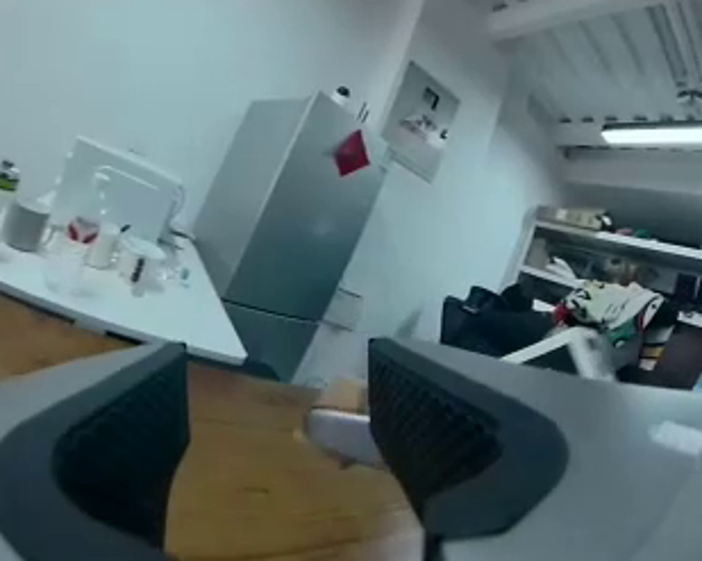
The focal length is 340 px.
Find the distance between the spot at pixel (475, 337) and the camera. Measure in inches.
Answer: 65.3 inches
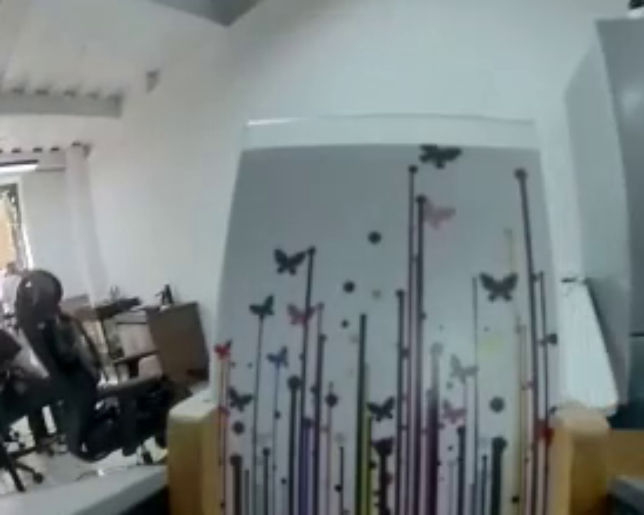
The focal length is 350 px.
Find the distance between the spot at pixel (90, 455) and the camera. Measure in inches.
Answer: 45.6 inches
